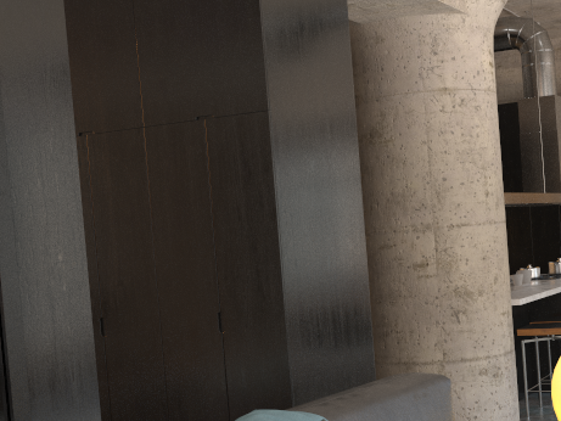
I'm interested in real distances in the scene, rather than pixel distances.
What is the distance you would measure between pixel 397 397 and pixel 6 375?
141 centimetres

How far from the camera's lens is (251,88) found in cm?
529

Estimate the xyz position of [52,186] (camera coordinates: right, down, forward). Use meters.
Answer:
(-0.77, -0.08, 3.78)

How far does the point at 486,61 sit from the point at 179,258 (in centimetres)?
326

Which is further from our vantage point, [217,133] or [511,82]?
[511,82]

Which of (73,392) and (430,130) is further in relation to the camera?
(430,130)

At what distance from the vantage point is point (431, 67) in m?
7.53

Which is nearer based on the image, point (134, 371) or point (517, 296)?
point (134, 371)

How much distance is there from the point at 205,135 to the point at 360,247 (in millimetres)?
1174

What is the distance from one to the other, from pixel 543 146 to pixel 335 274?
18.5 ft

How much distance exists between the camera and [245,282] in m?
5.32

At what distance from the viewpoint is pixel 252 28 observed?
5.28 meters

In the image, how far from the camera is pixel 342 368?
18.7ft

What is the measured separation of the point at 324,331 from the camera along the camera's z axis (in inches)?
219

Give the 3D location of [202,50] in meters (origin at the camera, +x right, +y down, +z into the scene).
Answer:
(-0.38, -0.78, 5.41)

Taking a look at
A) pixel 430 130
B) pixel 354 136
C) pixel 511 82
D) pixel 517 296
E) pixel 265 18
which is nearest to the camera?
pixel 265 18

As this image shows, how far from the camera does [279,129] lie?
17.4 ft

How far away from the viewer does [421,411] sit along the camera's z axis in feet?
9.26

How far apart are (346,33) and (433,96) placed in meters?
1.61

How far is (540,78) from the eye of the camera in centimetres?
1079

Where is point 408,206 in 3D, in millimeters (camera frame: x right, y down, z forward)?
(899, -30, 7560)

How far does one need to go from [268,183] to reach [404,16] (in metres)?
2.73

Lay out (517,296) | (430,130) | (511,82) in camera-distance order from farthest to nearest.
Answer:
(511,82)
(517,296)
(430,130)
